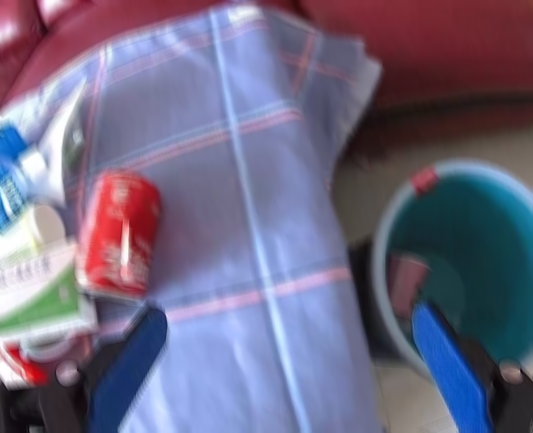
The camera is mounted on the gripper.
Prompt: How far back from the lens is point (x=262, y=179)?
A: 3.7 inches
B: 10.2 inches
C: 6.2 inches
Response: B

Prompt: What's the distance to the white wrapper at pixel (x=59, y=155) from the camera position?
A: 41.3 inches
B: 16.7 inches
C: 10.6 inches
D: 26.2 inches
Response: C

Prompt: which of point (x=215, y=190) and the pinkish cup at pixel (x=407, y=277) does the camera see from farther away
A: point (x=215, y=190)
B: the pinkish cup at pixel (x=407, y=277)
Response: B

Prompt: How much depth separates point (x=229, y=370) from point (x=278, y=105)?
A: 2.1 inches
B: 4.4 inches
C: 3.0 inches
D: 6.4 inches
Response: C

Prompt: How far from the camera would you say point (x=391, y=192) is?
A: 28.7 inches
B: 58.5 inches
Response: A

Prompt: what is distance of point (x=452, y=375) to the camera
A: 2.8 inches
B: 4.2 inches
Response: A

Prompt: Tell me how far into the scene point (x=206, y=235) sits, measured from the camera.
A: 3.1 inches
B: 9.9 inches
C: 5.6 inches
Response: B

